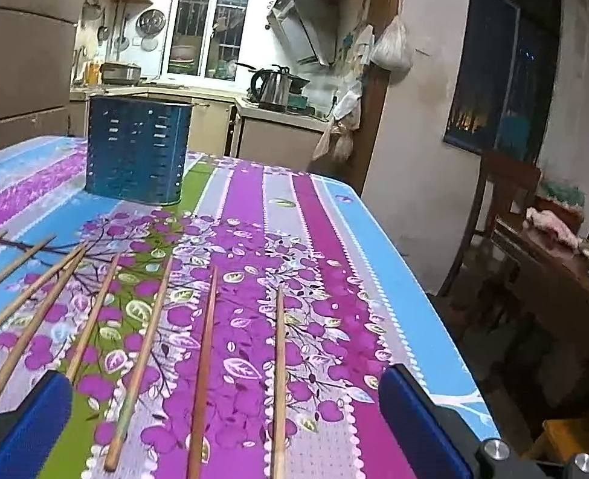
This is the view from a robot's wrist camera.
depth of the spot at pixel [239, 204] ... 55.8 cm.
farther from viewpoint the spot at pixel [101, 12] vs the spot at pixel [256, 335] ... The spot at pixel [101, 12].
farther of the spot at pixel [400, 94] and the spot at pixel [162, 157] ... The spot at pixel [400, 94].
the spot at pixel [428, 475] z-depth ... 7.8 cm.
